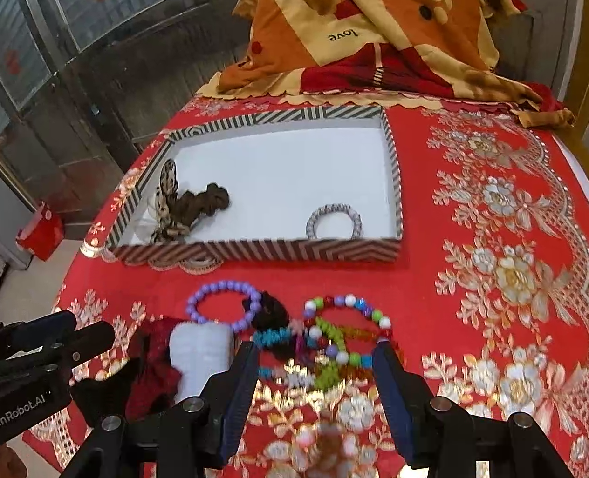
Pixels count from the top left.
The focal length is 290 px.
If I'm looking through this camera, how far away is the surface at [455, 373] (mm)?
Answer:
It's 180 millimeters away.
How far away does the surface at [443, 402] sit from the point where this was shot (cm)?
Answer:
The depth is 6.6 centimeters.
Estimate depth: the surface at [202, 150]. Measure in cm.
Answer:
Roughly 42.2 centimeters from the viewpoint.
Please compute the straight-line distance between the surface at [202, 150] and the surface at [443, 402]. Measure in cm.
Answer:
Around 44.5 centimeters.
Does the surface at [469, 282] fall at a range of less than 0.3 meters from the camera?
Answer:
Yes
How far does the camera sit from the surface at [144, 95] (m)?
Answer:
About 0.887 meters from the camera.
